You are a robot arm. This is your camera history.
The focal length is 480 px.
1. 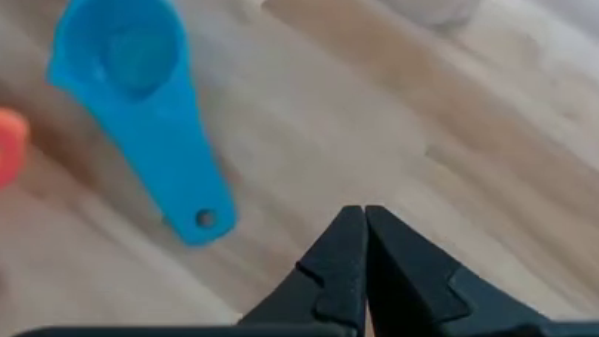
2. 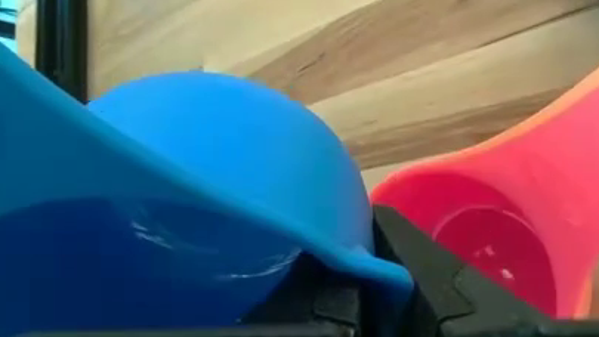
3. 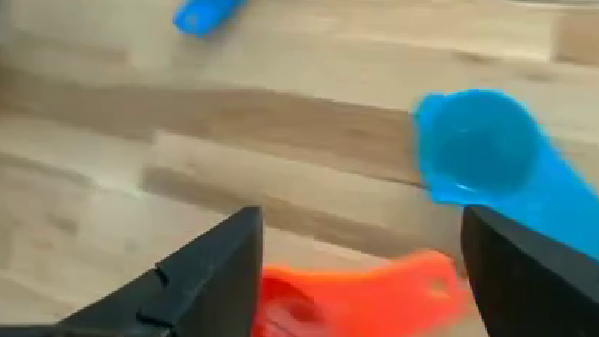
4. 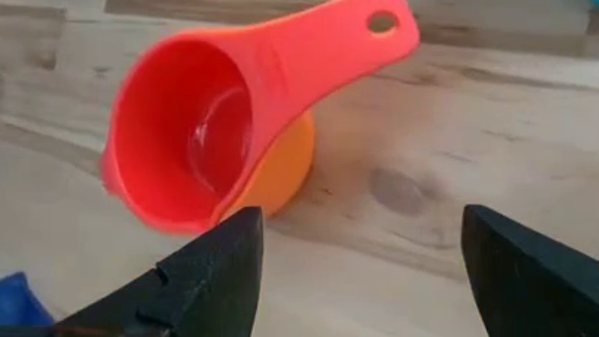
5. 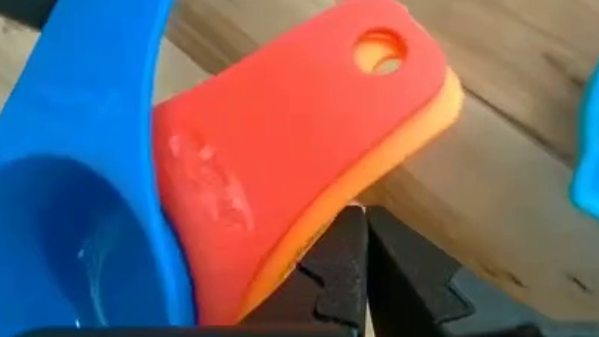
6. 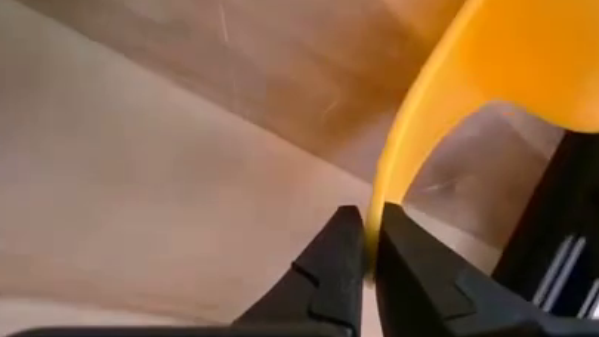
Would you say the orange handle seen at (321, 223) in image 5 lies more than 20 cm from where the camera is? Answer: no
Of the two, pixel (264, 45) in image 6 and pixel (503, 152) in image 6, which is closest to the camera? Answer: pixel (264, 45) in image 6
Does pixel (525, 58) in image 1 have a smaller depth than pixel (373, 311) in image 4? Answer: no
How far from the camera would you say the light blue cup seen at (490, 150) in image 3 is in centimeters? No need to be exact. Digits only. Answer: 25
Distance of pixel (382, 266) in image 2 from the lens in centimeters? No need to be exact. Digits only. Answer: 7
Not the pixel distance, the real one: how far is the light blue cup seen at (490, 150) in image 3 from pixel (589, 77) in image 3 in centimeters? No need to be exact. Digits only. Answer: 7
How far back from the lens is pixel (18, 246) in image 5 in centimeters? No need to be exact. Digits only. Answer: 13
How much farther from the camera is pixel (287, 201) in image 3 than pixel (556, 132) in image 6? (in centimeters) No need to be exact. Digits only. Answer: 11
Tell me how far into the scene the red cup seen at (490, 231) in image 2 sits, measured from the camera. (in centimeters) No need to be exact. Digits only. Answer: 16
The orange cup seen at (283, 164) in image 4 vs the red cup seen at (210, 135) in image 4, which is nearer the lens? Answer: orange cup
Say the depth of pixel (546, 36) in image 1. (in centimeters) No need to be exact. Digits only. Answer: 25
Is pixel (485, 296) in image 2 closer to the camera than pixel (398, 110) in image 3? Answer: yes
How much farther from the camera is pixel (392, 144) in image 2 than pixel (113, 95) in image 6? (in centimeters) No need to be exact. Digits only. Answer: 14
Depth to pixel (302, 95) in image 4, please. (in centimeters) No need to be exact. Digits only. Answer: 17
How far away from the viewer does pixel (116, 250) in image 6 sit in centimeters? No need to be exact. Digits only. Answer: 10
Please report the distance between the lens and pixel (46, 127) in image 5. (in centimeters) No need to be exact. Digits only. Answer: 11
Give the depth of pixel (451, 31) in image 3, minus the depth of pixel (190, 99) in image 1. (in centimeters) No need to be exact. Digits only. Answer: 6
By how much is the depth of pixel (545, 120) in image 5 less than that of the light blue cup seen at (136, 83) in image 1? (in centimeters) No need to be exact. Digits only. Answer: 12
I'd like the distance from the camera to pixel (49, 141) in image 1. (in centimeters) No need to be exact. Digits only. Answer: 25
